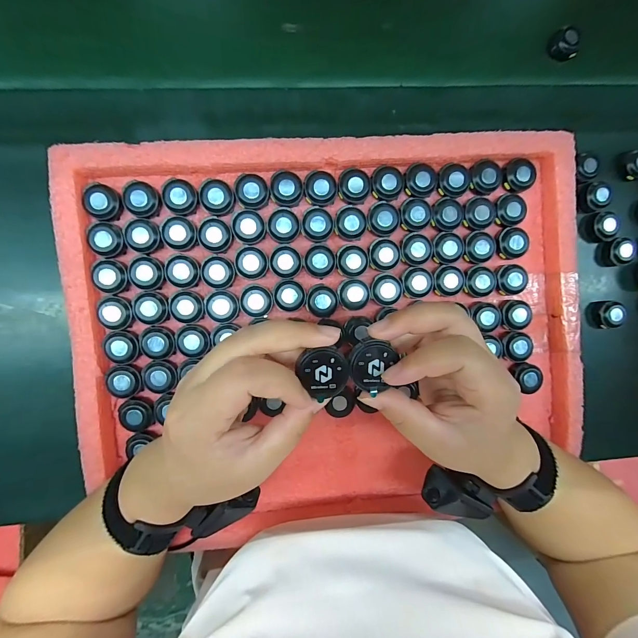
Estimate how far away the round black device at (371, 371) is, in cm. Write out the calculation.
Edges: (374, 338), (374, 396)
True size ≈ 3.3 cm
Size in the image = 396 - 338 = 58 px
Focal length ≈ 320 px
Depth = focal length · true size / size in the image = 320 · 3.3 / 58 = 18.2 cm
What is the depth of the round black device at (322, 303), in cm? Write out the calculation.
Edges: (322, 285), (322, 318)
True size ≈ 3.1 cm
Size in the image = 318 - 285 = 33 px
Depth = focal length · true size / size in the image = 320 · 3.1 / 33 = 30.1 cm
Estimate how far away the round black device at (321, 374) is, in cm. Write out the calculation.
Edges: (321, 347), (321, 403)
True size ≈ 3.1 cm
Size in the image = 403 - 347 = 56 px
Depth = focal length · true size / size in the image = 320 · 3.1 / 56 = 17.7 cm
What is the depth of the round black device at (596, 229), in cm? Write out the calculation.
Edges: (578, 227), (619, 227)
True size ≈ 4.3 cm
Size in the image = 619 - 578 = 41 px
Depth = focal length · true size / size in the image = 320 · 4.3 / 41 = 33.6 cm
